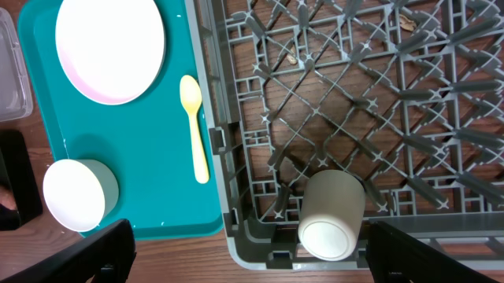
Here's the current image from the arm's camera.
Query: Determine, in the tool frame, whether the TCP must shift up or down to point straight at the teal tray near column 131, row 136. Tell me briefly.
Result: The gripper should go down.
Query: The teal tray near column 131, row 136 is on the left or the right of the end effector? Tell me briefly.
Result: From what I can see, left.
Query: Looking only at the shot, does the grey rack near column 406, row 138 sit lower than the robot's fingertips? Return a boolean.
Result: False.
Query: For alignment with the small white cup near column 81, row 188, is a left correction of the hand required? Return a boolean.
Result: True
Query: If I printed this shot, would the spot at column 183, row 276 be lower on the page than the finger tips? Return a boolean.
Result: True.
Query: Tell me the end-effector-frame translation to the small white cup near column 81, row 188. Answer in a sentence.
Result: The gripper should go 26.6 cm left, 16.3 cm down and 25.8 cm forward.
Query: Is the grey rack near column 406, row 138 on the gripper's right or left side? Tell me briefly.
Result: The grey rack? right.
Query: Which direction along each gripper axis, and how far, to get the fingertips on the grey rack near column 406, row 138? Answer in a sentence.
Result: The gripper should go 18.7 cm right, 5.3 cm down and 20.7 cm forward.
